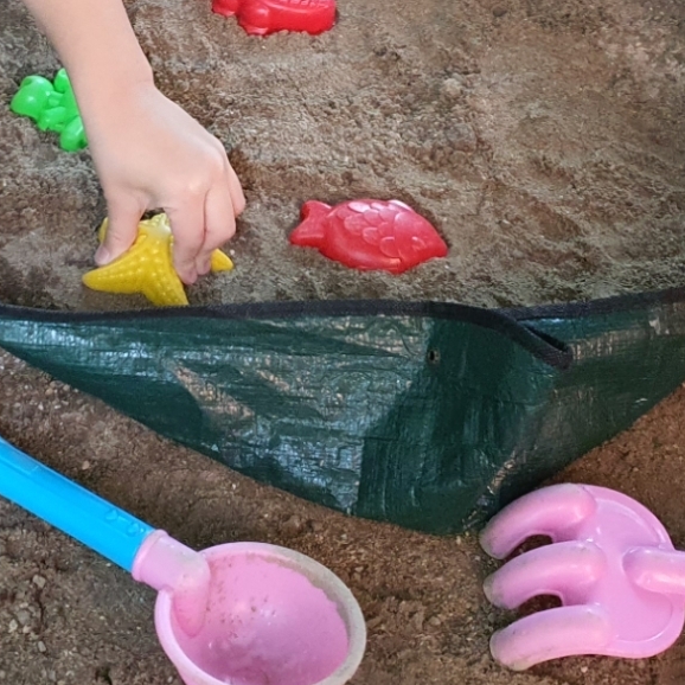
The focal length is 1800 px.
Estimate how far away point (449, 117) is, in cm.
86.3
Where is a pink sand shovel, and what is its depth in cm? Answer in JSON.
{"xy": [200, 595], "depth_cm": 69.2}
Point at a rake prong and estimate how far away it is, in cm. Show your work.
Location: (548, 574)
Opposite edges: (484, 590), (605, 558)
Span in the image = √((605 - 484)² + (590 - 558)²) = 125 px
True span ≈ 4.8 cm
Distance from the camera = focal length × true span / span in the image = 1800 × 4.8 / 125 = 69.1 cm
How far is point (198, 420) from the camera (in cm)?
72.7
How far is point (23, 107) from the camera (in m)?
0.846
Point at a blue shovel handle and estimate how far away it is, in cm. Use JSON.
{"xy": [17, 477], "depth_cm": 70.7}
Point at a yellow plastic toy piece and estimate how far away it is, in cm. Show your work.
Location: (148, 266)
Opposite edges: (83, 274), (229, 257)
Span in the image = √((229 - 83)² + (274 - 257)²) = 147 px
True span ≈ 6.2 cm
Distance from the camera = focal length × true span / span in the image = 1800 × 6.2 / 147 = 75.9 cm
